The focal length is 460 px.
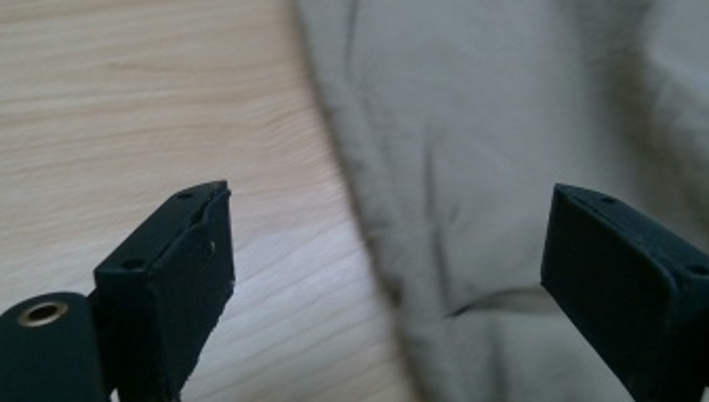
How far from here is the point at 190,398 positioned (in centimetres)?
12.2

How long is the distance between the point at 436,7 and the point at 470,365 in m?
0.178

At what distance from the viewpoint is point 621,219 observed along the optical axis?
3.29 inches

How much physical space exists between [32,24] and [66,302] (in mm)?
180

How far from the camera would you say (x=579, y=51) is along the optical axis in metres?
0.228

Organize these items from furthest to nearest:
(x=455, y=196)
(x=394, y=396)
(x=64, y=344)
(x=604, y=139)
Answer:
(x=604, y=139), (x=455, y=196), (x=394, y=396), (x=64, y=344)

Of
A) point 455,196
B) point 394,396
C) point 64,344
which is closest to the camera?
point 64,344

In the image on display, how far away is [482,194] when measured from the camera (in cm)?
17.2

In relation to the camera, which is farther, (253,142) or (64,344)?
(253,142)

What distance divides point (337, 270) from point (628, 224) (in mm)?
87

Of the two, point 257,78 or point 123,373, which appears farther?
point 257,78

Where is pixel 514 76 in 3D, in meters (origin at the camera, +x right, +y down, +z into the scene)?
(0.074, -0.058, 0.212)

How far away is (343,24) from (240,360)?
0.522 ft

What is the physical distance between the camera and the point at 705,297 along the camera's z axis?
0.068 meters

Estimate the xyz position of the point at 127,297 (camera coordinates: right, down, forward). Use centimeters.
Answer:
(-3.4, 1.4, 6.7)

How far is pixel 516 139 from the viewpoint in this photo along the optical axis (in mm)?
190

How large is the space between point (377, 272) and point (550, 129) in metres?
0.104

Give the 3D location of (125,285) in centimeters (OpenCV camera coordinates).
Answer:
(-3.4, 1.2, 6.7)

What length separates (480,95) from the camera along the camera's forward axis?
0.202 meters

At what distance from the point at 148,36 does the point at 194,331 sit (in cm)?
16.0

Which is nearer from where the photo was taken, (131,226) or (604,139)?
(131,226)

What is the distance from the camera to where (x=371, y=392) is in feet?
0.425

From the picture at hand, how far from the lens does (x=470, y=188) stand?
6.81 inches
